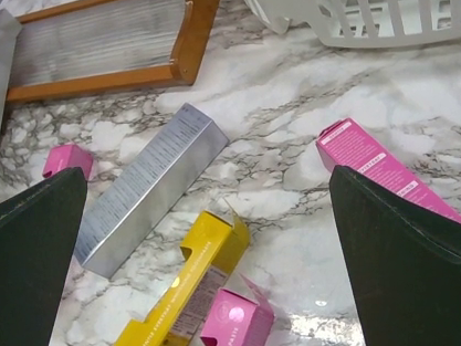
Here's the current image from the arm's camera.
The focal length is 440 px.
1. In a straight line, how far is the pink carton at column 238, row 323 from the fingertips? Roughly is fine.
Approximately 18 centimetres.
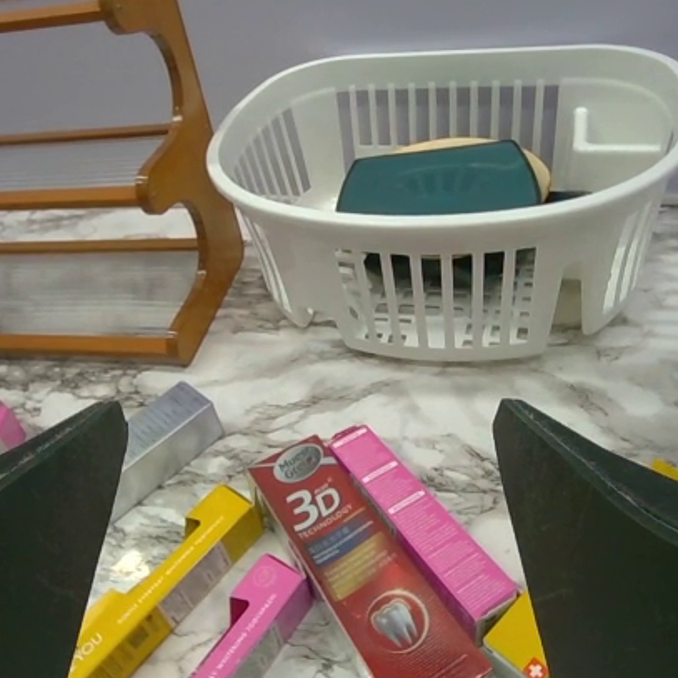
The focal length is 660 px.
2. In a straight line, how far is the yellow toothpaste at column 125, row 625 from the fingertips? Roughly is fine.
Approximately 30 centimetres.
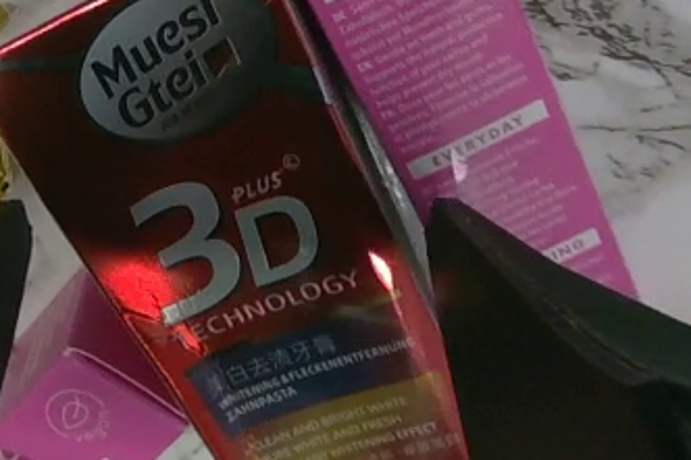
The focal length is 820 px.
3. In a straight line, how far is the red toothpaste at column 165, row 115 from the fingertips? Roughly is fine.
Approximately 2 centimetres.
